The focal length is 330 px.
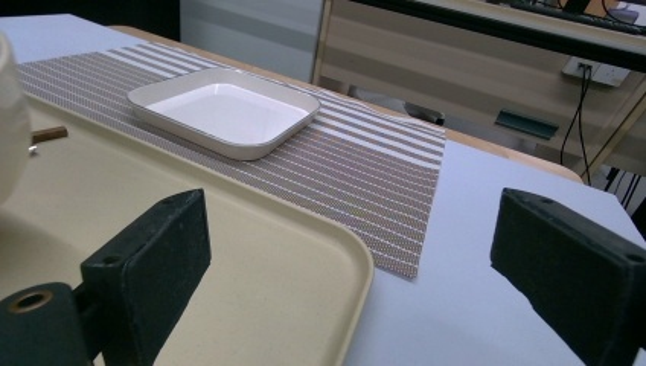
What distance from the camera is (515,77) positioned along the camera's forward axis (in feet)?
3.94

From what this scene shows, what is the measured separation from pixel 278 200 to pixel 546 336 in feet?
0.57

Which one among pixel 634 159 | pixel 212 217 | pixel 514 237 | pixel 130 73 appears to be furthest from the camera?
pixel 634 159

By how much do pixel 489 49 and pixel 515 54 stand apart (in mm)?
87

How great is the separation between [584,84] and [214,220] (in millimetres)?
1367

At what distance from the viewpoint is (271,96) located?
1.278 ft

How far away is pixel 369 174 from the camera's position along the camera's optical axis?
0.958ft

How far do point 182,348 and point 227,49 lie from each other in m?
1.63

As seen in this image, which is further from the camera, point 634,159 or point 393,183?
point 634,159

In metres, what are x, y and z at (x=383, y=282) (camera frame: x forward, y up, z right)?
(0.195, -0.059, 0.036)

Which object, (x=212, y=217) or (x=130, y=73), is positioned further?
(x=130, y=73)

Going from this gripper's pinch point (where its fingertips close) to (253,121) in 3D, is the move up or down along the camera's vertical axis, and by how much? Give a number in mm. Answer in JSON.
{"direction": "up", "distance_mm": 68}

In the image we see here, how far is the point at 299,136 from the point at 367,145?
2.77 inches

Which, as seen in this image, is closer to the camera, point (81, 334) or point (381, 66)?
point (81, 334)

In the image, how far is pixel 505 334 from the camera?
0.18 meters

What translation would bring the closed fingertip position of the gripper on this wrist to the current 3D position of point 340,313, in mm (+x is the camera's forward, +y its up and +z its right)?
(57, -60, 0)

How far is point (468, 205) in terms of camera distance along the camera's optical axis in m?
0.28

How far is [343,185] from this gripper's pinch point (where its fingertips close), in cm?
15.9

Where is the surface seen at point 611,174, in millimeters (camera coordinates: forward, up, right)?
(1345, 32, 1184)

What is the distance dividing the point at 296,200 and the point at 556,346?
177mm

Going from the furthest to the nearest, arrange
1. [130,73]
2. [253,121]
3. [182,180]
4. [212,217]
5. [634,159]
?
[634,159] → [130,73] → [253,121] → [182,180] → [212,217]

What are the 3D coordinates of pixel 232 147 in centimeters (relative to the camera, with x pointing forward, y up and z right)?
(26.1, 2.8, -7.1)

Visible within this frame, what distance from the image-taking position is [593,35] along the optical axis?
0.90 metres

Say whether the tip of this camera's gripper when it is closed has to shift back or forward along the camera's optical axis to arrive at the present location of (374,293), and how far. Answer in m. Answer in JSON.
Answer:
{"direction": "forward", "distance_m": 0.075}

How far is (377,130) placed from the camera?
0.37m

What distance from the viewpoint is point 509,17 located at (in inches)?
37.42

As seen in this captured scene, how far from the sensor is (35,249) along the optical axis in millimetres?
168
